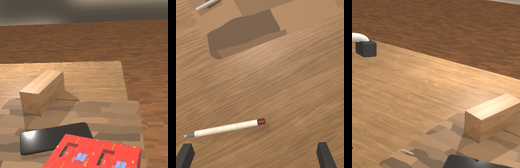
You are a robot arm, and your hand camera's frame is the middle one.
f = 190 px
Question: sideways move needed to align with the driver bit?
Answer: Left: 2.6 inches.

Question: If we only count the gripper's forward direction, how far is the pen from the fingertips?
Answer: 3.2 inches.

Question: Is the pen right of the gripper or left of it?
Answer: Left.

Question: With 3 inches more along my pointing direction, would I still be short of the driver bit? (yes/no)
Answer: Yes.

